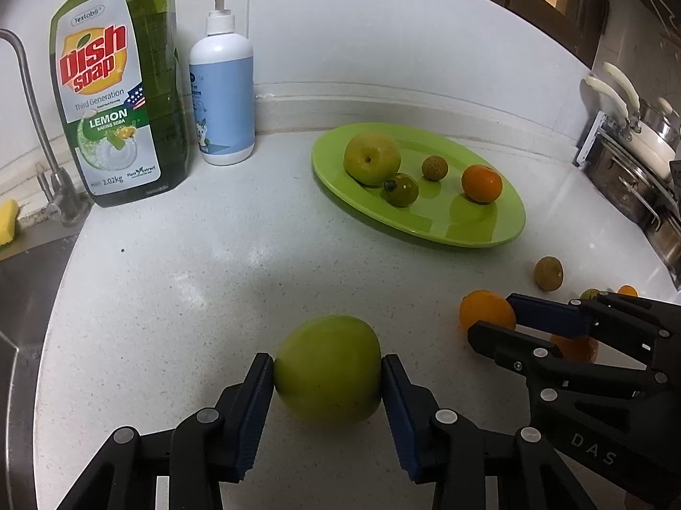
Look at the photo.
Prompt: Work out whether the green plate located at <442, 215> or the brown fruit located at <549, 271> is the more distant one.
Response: the green plate

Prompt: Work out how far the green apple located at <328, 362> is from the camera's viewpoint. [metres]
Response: 0.103 metres

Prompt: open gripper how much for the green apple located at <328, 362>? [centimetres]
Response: 4.1 centimetres

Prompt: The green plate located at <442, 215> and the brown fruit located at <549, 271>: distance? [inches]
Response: 4.2 inches

